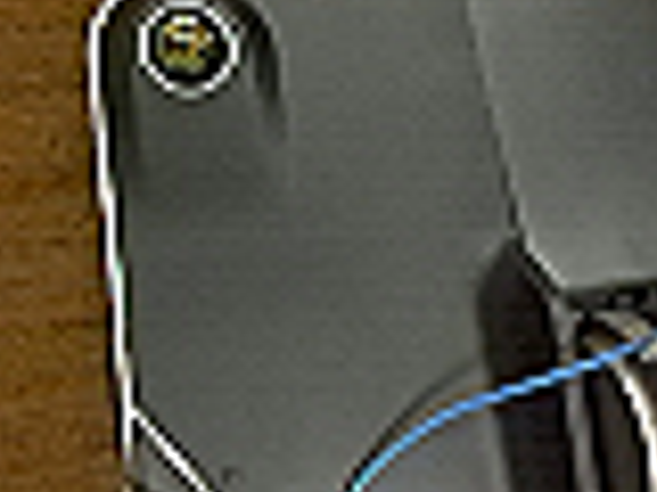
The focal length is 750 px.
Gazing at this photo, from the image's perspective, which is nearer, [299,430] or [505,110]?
[299,430]

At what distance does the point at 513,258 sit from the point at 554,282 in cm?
2.7

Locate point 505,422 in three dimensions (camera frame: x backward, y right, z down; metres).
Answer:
(-0.391, 0.094, 0.094)

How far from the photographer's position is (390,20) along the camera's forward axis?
446 millimetres

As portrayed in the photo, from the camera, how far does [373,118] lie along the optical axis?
43.5 centimetres

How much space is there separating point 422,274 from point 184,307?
13.0 centimetres

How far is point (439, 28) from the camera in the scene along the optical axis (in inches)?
17.63

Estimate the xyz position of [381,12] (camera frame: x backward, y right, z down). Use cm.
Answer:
(-44.6, 3.3, -14.1)

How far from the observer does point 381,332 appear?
40.8 centimetres

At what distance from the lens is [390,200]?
1.397 feet

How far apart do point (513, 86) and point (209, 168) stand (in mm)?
207

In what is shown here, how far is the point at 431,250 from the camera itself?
420 millimetres

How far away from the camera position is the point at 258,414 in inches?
15.60

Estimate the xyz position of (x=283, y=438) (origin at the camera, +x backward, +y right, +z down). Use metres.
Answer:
(-0.394, -0.023, 0.101)

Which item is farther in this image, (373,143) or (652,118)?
(652,118)

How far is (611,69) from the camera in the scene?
494 millimetres

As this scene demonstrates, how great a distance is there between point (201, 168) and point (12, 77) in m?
0.374

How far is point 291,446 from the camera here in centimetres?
39.2

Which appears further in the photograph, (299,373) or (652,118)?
(652,118)

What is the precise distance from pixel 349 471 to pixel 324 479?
0.044 feet

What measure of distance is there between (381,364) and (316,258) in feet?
0.226
